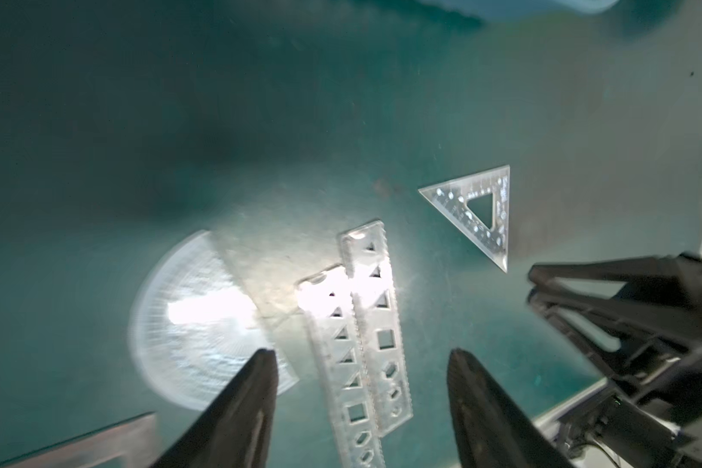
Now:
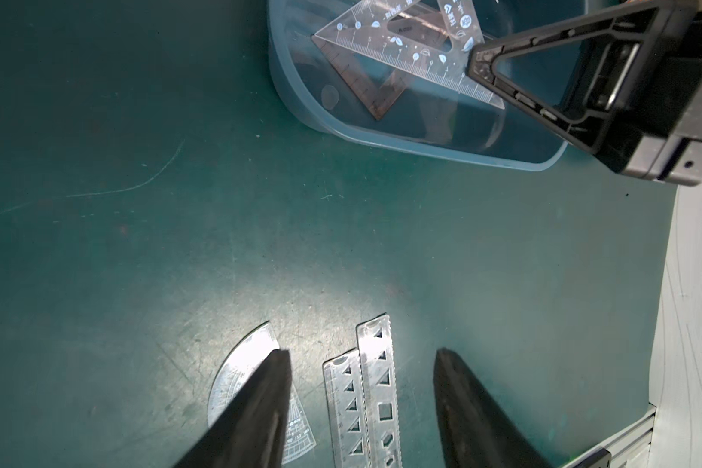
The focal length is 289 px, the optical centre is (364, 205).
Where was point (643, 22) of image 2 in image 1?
moved
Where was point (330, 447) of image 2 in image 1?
[317, 382]
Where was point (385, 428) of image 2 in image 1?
[386, 357]
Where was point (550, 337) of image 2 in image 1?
[584, 251]
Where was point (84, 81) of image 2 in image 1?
out of view
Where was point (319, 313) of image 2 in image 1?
[283, 219]
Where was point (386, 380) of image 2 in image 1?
[384, 303]
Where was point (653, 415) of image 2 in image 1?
hidden
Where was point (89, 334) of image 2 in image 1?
out of view
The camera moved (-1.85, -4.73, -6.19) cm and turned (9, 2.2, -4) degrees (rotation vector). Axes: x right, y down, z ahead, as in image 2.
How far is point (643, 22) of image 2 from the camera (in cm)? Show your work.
Match in image 1: it moved, so can't triangulate
Estimated depth ≈ 11.4 cm
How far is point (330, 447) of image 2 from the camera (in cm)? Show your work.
Match in image 1: (317, 382)
Lens distortion: small, but non-square pixels can throw off triangulation
Estimated depth ≈ 23.0 cm
